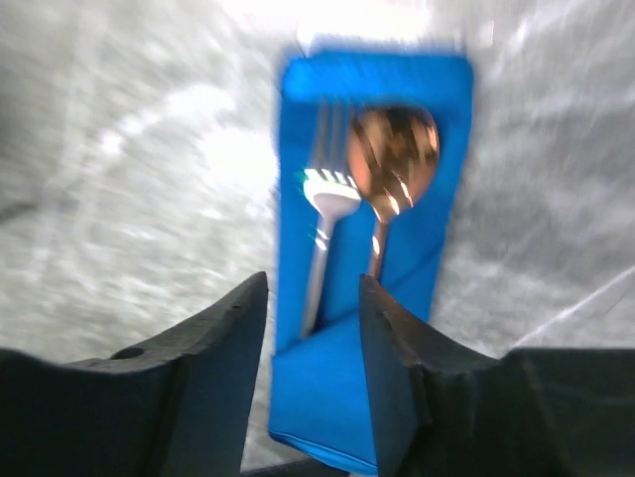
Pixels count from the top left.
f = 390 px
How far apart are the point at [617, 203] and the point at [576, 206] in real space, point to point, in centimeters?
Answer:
About 1.5cm.
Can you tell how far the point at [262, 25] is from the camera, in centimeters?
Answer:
About 18.6cm.
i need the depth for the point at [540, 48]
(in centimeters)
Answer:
About 15.5cm.
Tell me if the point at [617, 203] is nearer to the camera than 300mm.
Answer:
Yes.
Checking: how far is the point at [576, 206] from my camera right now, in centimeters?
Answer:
About 17.2cm.
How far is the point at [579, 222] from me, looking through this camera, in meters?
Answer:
About 0.174m.
